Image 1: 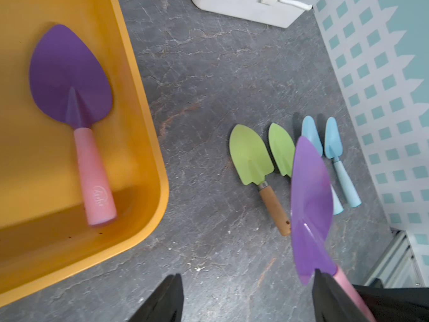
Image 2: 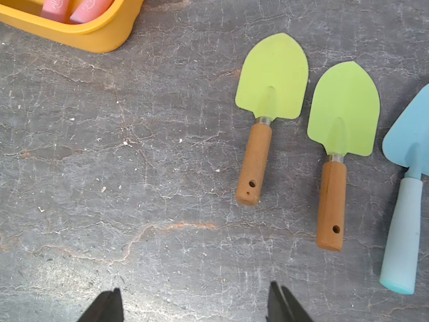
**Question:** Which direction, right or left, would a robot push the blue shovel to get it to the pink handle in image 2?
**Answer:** left

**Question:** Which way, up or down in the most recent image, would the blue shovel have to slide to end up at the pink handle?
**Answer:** up

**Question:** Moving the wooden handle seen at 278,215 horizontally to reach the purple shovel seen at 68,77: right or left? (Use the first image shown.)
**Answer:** left

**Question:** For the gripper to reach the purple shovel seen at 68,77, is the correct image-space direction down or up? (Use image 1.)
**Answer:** up

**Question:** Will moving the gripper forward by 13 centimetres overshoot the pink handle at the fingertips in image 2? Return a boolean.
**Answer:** false

